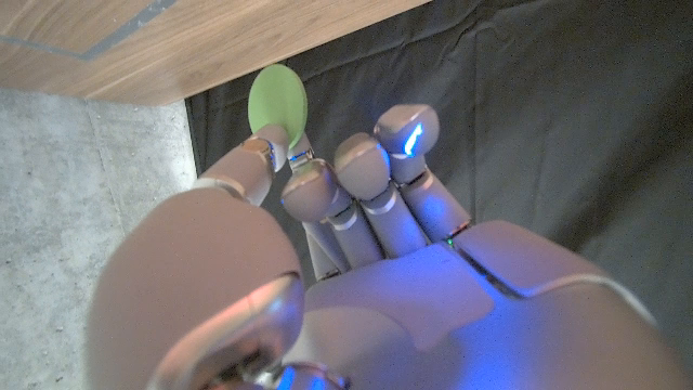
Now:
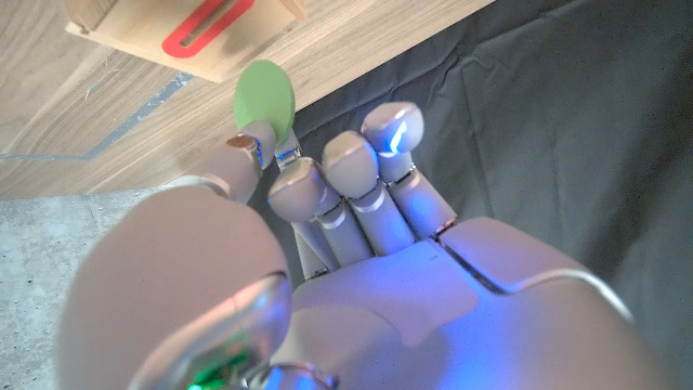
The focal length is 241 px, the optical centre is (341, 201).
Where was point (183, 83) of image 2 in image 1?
out of view
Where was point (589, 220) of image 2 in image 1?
[561, 208]
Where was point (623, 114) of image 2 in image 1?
[620, 110]
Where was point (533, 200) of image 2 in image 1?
[515, 182]
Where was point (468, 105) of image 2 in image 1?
[475, 75]
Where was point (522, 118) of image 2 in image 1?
[524, 98]
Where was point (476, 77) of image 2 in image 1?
[490, 46]
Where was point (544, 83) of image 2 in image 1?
[554, 65]
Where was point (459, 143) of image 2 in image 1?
[458, 113]
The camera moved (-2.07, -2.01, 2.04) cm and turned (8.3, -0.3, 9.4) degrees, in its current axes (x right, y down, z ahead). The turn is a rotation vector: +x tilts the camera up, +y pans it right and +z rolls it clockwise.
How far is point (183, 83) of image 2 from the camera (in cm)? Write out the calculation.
In image 1: out of view, so can't triangulate
Estimated depth ≈ 31.8 cm
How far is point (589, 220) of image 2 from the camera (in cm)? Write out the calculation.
In image 1: (561, 208)
Lens distortion: small
With the camera's turn undone = (561, 208) rotated by (-8.3, 0.3, -9.4) degrees = (565, 207)
Shift in x = 565 - 589 = -24 px
Pixels from centre = 565 - 341 = 224 px
Depth = (focal length × move right - pixels from centre × move ahead) / shift = (241 × (-2.07) - 224 × 2.04) / (-24) = (-498.87 - 456.96) / (-24) = -955.83 / (-24) = 39.8 cm
